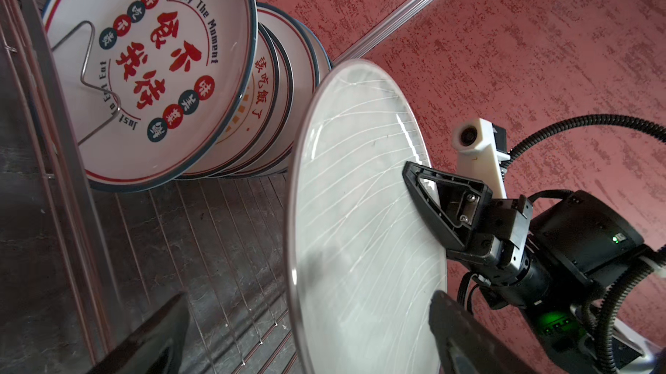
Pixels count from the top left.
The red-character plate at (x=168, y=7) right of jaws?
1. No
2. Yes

1

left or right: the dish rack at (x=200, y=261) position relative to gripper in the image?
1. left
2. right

1

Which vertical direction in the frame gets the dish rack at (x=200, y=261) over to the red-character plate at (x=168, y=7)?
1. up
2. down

1

